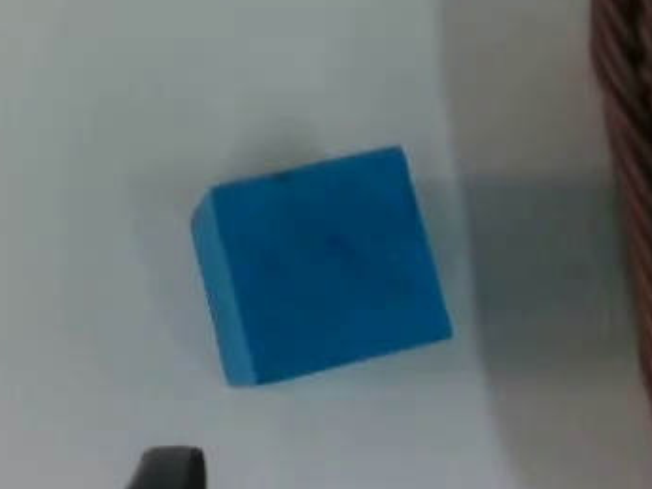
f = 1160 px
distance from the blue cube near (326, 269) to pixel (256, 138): 6.4 centimeters.
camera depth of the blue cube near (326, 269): 27.4 centimeters.
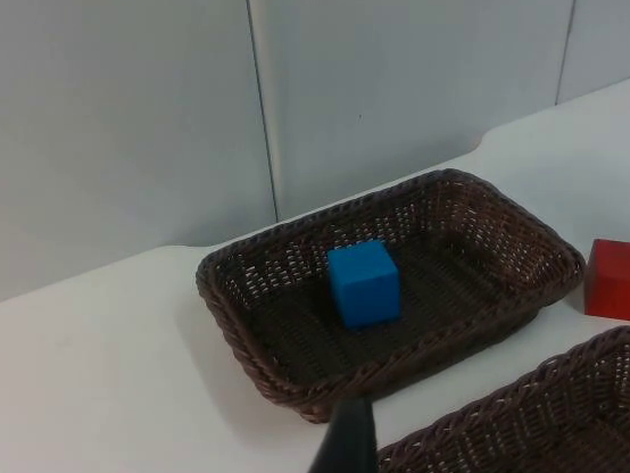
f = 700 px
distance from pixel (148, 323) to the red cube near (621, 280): 41.7 centimeters.
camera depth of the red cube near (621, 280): 58.4 centimeters.
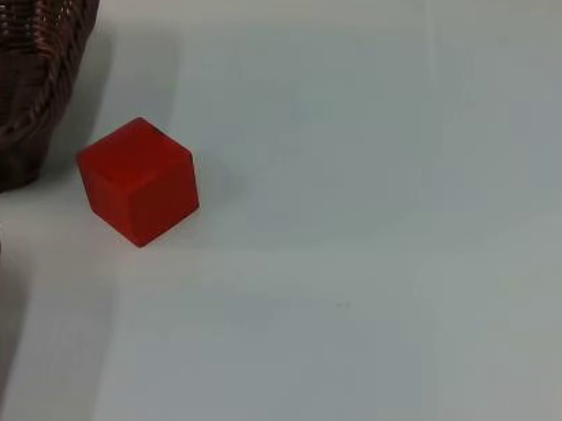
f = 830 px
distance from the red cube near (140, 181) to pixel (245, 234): 7.4 centimeters.
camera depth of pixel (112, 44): 67.3 centimeters.
